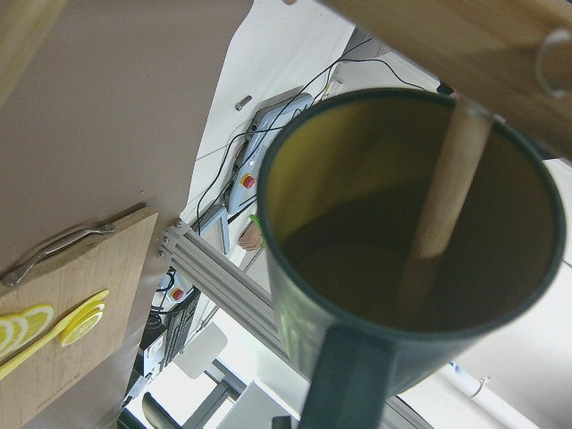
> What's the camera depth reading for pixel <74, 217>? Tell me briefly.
40.4 cm from the camera.
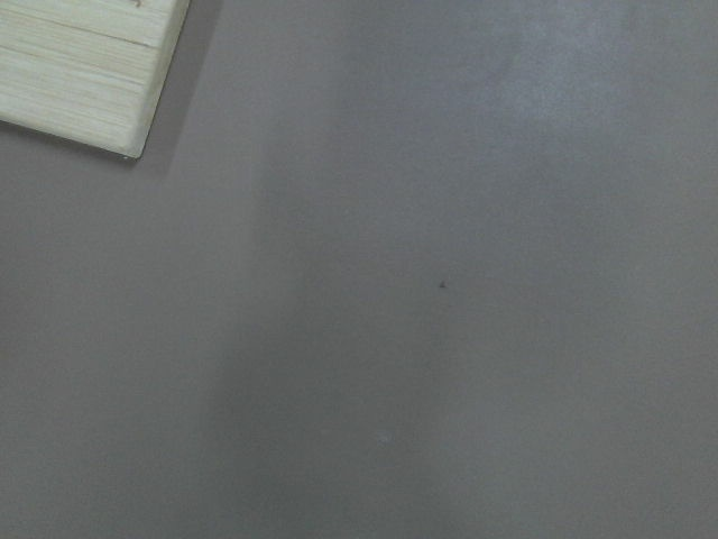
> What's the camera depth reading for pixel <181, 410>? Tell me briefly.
31.3 cm from the camera.
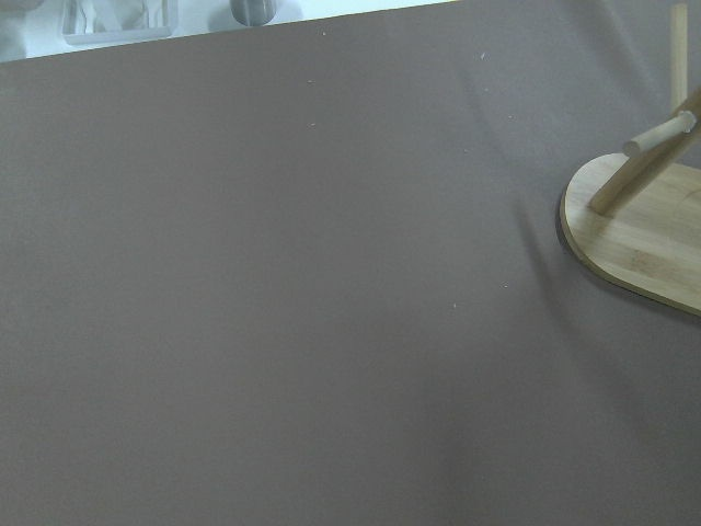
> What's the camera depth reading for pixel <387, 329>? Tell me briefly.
40.3 cm from the camera.
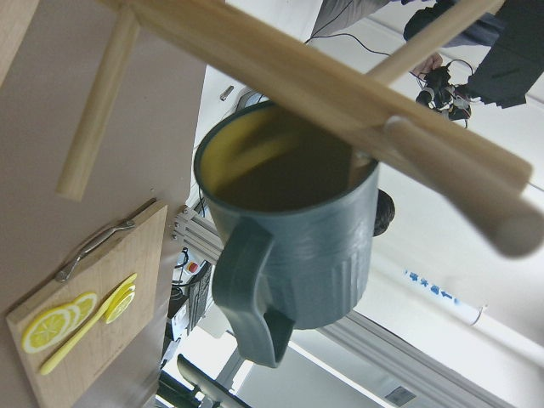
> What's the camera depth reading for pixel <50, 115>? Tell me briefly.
31.9 cm from the camera.
